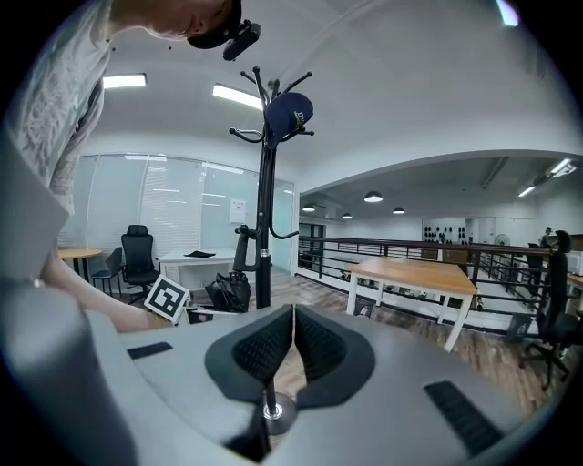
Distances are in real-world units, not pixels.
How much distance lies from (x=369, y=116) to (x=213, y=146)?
3031 mm

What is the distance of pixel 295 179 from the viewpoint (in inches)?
133.99

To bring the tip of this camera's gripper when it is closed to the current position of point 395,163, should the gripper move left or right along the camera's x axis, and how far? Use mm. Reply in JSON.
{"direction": "right", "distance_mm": 1631}

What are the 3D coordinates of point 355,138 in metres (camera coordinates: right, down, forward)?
(1.217, -1.872, 2.218)

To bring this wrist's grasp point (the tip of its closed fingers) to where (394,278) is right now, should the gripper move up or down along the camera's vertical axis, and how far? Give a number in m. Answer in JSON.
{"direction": "down", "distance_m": 0.293}

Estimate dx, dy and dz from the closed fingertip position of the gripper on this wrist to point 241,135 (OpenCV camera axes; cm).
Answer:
(-16.5, -38.9, 28.0)

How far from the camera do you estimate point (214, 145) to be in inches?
90.05

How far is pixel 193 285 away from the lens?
81.33 inches

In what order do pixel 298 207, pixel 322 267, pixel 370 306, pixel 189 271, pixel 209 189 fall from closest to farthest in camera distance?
pixel 370 306, pixel 189 271, pixel 209 189, pixel 322 267, pixel 298 207

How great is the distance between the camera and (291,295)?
225.1cm

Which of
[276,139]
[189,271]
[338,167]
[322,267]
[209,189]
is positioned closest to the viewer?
[276,139]

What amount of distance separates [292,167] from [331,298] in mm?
3141

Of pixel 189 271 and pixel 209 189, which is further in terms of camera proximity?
pixel 209 189

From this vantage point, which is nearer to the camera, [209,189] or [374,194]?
[209,189]

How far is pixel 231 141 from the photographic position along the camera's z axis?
2.46m

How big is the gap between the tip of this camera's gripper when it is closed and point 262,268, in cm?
32.8

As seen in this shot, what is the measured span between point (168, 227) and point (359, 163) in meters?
3.66

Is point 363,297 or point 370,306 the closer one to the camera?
point 370,306

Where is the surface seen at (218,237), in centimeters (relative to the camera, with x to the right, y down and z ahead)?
(-142.2, 4.3, 242.2)

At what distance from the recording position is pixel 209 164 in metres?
2.28

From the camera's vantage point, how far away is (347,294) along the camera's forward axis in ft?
7.34

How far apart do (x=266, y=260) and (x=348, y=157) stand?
2.82m

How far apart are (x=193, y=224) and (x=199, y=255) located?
3.225ft

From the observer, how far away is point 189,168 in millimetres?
2080

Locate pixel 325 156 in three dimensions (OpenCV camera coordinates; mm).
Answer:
(744, -1803, 2845)

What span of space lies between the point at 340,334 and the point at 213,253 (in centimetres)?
217.4

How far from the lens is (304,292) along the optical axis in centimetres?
237.5
